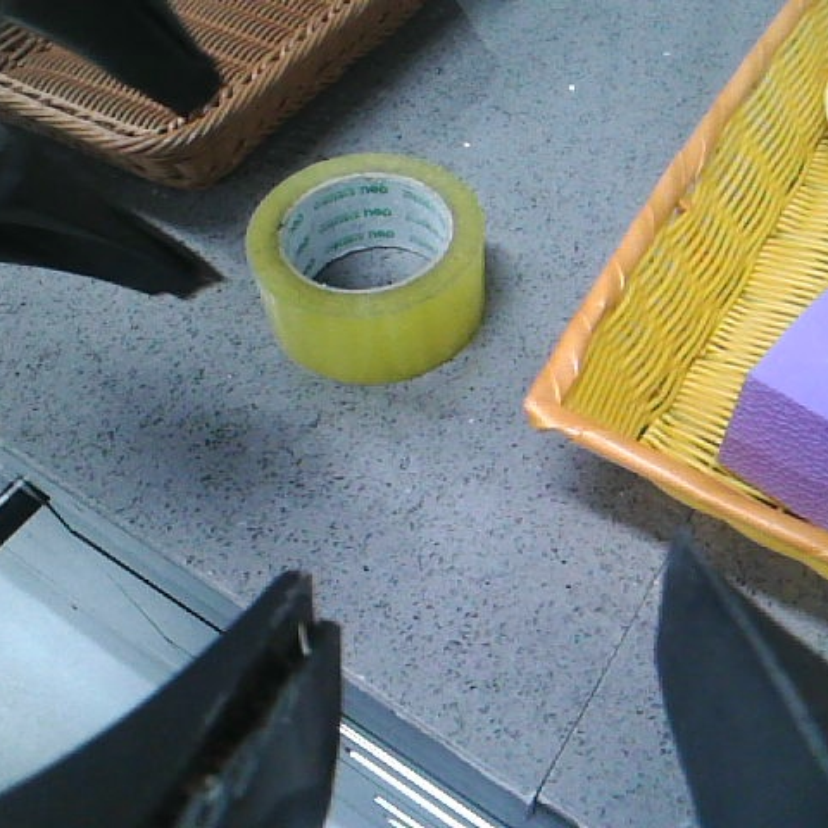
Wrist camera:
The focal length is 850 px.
Query: If you ran np.fliplr on the photo, which side would the yellow basket at 754,219 appear on, right or left?
Result: Left
Query: Suppose a fan blew on the yellow basket at 754,219 from the side that faces away from the centre of the picture. Which way would it get pushed, right or left?
Result: Left
Query: Suppose a hand presses on the camera-view right side of the tape and shoves it sideways; will the tape go toward the gripper or away from the gripper?
Result: Away from the gripper
Query: In the camera image, which side of the tape, right or left, is the one nearer the gripper?
Result: Right
